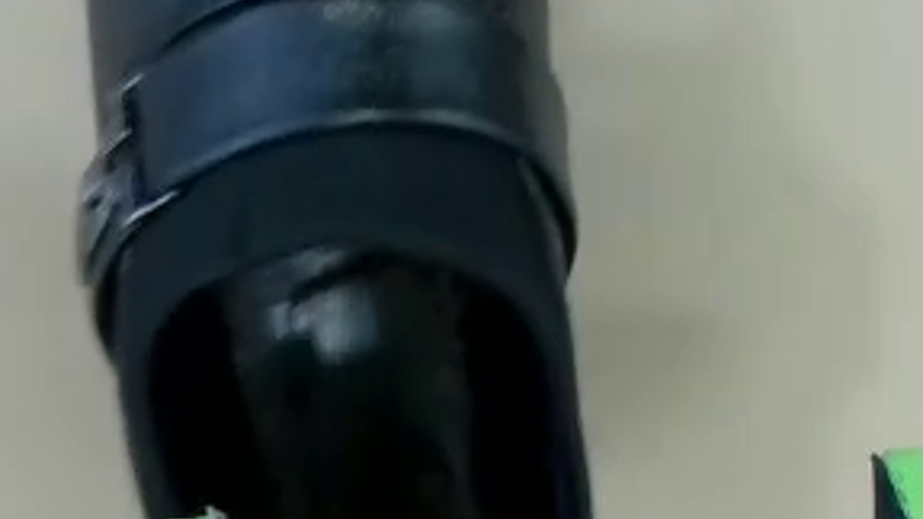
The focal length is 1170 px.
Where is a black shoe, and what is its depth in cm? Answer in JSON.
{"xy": [325, 206], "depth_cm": 15.5}
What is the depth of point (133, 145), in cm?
16.7
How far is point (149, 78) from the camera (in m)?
0.168
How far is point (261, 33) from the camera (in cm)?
16.3
